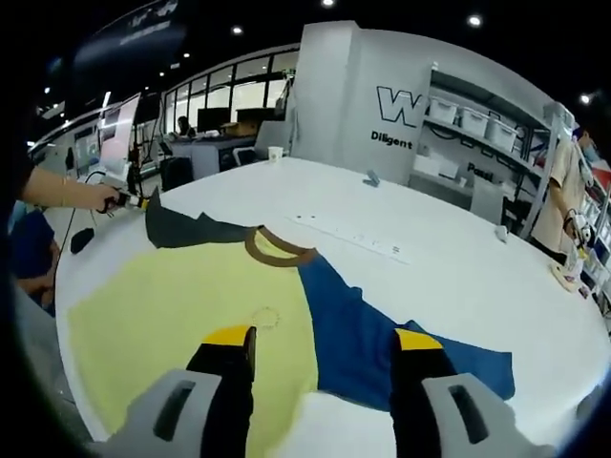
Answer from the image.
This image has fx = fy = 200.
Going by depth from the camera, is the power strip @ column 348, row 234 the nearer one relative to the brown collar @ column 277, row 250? no
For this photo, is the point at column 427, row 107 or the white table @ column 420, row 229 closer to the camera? the white table @ column 420, row 229
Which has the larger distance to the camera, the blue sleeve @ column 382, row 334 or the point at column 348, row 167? the point at column 348, row 167
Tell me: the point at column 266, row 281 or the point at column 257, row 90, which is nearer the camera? the point at column 266, row 281
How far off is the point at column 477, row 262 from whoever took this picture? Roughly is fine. around 16 inches
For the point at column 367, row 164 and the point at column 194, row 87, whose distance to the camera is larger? the point at column 194, row 87
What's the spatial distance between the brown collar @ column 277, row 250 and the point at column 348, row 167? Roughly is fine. around 98 inches
